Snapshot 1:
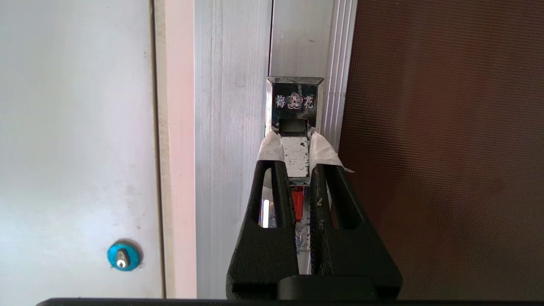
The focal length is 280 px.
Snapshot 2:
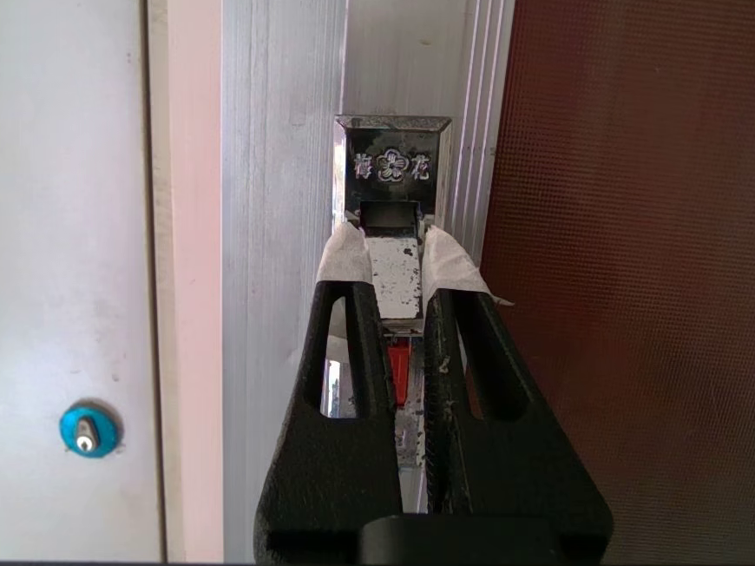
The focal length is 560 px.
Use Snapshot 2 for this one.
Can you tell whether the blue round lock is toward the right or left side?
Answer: left
